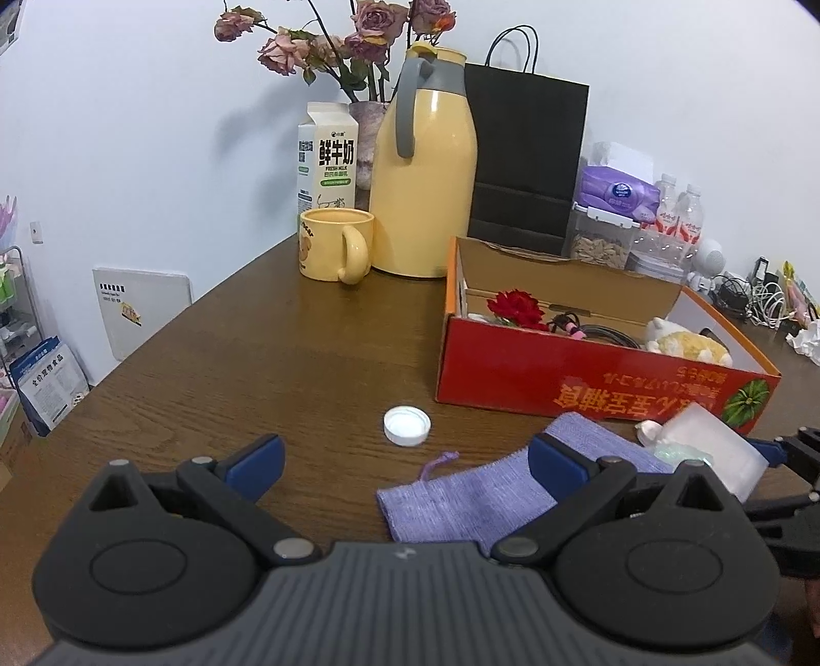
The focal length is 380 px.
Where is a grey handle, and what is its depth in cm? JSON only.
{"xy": [416, 68], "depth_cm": 34.7}
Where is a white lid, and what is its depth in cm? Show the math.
Location: (405, 424)
Edge pixels: (384, 426), (430, 426)
Span in the image = 430 − 384 = 46 px
Real span ≈ 3.0 cm
Distance = focal length × real span ÷ span in the image = 380 × 3.0 ÷ 46 = 24.8 cm
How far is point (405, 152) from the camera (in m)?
0.413
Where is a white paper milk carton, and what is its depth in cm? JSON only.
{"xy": [328, 132], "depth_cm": 49.4}
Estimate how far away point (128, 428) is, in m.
0.216
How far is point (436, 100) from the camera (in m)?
0.403
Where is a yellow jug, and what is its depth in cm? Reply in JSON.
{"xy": [425, 155], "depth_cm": 42.4}
